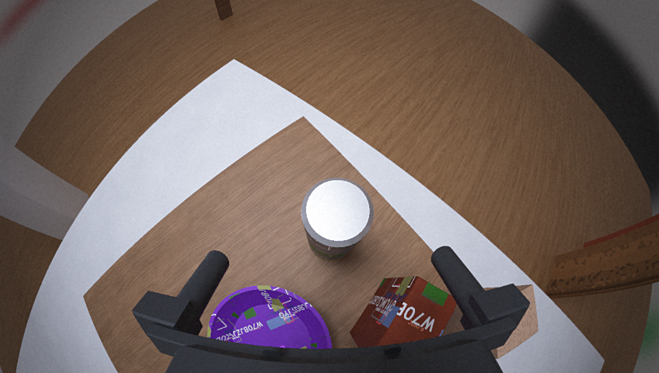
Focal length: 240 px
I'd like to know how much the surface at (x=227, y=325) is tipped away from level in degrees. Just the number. 49
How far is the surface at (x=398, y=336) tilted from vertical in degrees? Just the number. 90
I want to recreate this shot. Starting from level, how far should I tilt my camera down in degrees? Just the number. 68
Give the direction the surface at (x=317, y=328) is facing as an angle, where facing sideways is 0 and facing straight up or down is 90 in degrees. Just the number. 39
